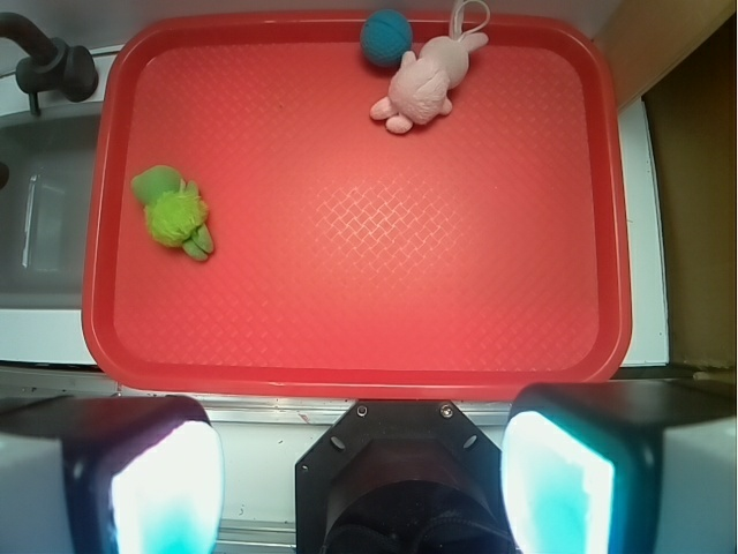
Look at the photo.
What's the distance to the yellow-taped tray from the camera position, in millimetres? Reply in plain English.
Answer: I don't see any yellow-taped tray in this image.
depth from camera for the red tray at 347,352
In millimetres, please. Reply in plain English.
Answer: Approximately 297 mm.
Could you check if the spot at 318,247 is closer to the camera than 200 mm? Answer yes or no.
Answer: no
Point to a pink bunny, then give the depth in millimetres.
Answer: 423,84, 285 mm
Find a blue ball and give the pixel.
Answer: 385,36
